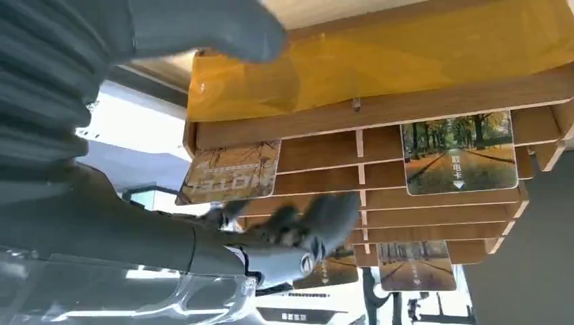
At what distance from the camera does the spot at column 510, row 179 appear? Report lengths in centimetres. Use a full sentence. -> The camera sees the spot at column 510, row 179 at a depth of 16.0 centimetres.
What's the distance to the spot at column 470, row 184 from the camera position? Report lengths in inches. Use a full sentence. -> The distance from the camera to the spot at column 470, row 184 is 6.5 inches.
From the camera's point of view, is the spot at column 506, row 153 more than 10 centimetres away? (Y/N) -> Y
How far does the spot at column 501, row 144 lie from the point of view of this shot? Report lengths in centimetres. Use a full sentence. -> The range from the camera to the spot at column 501, row 144 is 16.3 centimetres.
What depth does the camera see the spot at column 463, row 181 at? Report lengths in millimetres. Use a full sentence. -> The spot at column 463, row 181 has a depth from the camera of 167 millimetres.
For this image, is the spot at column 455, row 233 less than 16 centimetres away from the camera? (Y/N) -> N
